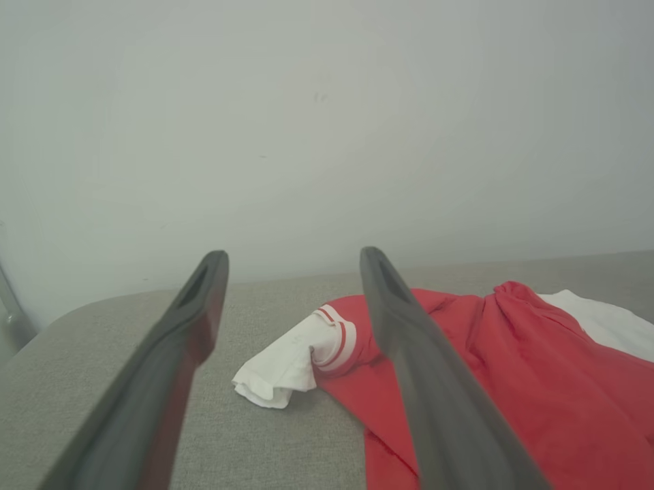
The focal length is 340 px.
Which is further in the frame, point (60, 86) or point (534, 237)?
point (534, 237)

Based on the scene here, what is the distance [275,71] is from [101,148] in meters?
0.32

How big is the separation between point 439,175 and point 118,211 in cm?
59.5

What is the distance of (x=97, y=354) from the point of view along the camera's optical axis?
0.35 metres

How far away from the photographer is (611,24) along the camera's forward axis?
0.55 meters

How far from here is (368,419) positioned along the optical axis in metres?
0.25

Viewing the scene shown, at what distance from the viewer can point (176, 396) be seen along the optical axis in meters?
0.07

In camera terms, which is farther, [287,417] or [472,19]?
[472,19]

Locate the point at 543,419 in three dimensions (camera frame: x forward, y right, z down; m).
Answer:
(0.232, 0.148, 0.120)

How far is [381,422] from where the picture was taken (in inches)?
9.63

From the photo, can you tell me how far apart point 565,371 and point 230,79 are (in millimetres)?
561

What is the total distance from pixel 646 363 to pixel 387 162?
0.45 meters

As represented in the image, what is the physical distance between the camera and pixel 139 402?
6.1 cm

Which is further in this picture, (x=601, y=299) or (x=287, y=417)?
(x=601, y=299)

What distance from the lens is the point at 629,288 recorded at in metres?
0.42

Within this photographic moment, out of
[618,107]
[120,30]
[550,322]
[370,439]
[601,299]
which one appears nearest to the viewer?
[370,439]

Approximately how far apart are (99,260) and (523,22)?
2.852 feet

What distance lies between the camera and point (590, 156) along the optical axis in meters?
0.65

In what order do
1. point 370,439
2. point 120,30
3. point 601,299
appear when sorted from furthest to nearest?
point 120,30
point 601,299
point 370,439

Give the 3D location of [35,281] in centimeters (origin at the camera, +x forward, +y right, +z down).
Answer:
(62.7, -58.4, 7.4)

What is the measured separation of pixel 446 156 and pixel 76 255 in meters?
0.73

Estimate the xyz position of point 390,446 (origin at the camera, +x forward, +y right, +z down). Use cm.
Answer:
(22.8, 4.2, 13.6)

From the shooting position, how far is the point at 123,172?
561mm
